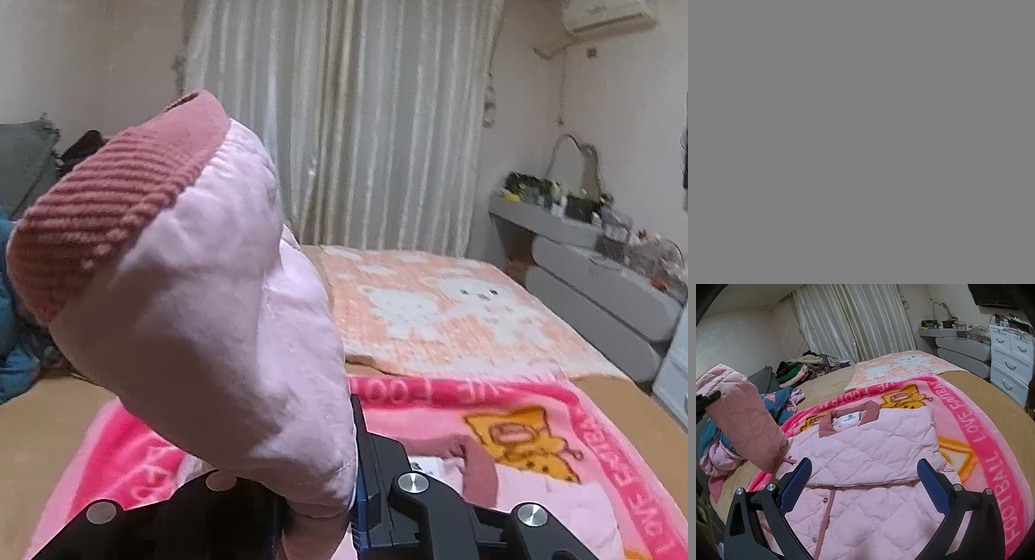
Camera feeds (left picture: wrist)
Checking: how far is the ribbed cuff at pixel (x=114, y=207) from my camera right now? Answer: roughly 42 millimetres
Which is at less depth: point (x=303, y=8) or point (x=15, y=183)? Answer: point (x=15, y=183)
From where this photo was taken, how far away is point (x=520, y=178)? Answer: roughly 2750 millimetres
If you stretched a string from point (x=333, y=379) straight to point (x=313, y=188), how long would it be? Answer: roughly 2623 millimetres
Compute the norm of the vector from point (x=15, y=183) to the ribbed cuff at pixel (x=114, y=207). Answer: roughly 1905 millimetres
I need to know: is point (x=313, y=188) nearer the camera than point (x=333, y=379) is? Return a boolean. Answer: false
